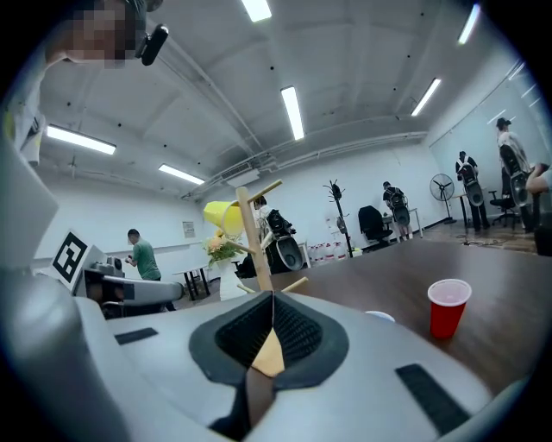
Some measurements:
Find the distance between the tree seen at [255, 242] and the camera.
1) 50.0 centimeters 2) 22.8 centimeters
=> 2
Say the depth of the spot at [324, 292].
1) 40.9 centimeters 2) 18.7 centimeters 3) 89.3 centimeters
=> 1
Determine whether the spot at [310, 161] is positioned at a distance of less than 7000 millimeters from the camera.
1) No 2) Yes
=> 2
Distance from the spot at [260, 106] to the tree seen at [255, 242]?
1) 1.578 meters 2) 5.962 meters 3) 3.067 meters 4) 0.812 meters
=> 3
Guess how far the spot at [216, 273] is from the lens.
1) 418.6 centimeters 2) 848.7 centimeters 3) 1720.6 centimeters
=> 1
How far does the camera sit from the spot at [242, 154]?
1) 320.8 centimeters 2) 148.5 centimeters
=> 1
